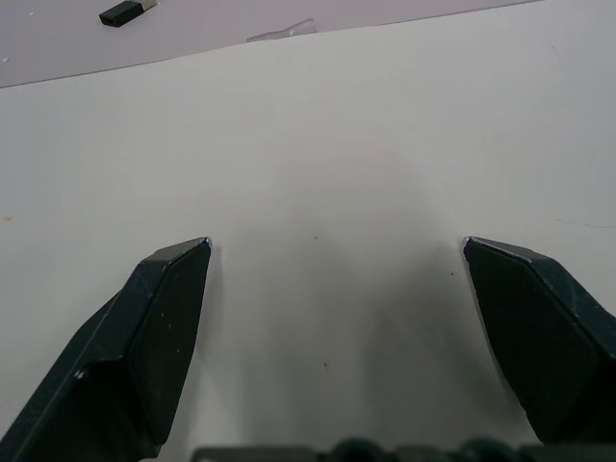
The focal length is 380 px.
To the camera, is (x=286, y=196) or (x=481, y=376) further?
(x=286, y=196)

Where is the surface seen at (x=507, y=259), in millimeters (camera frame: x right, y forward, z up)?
(42, 79, -6)

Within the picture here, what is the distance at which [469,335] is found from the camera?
92mm

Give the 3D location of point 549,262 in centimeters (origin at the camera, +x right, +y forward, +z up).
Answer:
(4.7, 7.3, -0.6)

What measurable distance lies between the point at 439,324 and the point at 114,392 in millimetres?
71

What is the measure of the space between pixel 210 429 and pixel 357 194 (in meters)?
0.07

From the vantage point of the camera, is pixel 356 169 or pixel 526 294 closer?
pixel 526 294

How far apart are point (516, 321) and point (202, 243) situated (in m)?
0.07

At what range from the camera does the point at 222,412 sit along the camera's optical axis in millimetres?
85

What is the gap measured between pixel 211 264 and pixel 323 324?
36mm

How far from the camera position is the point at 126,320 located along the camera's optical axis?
6.2 cm

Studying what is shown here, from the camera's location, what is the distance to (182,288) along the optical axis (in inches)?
3.06

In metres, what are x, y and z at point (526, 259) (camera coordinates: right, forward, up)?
(0.043, 0.075, -0.005)

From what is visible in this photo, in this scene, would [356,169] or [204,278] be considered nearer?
[204,278]

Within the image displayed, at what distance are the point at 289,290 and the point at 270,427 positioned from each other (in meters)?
0.03

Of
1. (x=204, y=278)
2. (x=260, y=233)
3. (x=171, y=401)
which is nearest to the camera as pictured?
(x=171, y=401)

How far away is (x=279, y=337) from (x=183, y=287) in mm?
28

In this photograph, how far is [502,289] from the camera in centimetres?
8.0

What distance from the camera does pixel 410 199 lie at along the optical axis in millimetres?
116

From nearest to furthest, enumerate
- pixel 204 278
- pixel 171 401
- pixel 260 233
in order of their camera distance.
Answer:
pixel 171 401, pixel 204 278, pixel 260 233

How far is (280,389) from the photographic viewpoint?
0.285ft

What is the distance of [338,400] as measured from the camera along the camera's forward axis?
8.5cm

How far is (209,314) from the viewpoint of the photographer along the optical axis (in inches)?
3.88
